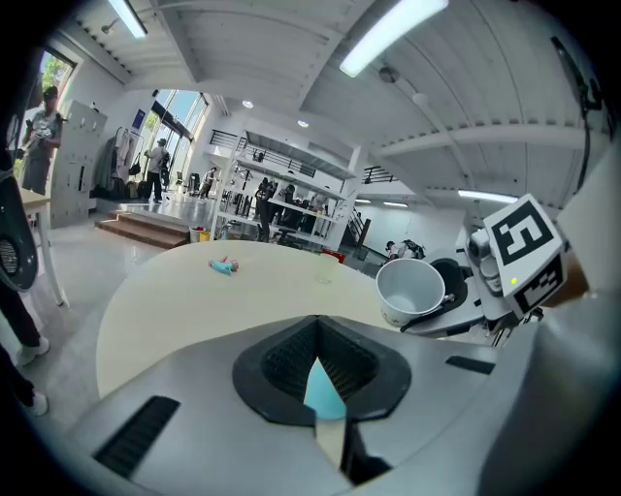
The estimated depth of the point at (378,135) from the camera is 89.8 in.
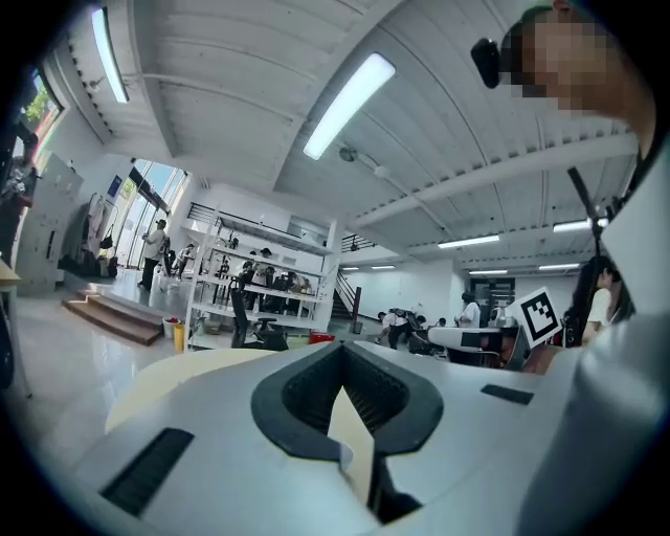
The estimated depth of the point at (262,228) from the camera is 81.3 in.
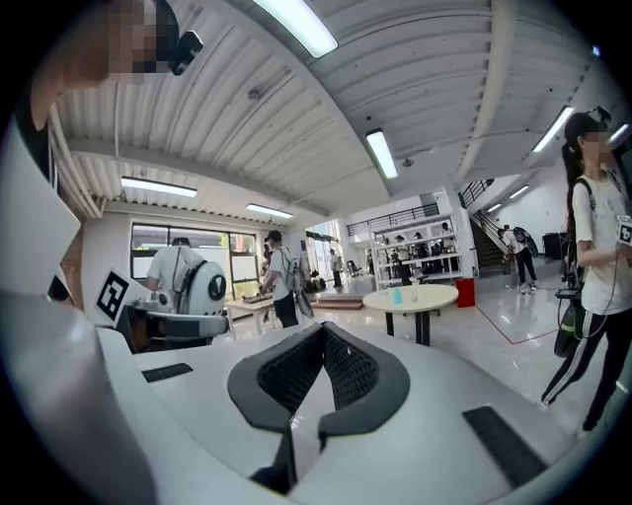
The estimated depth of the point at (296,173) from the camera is 98.3 in.
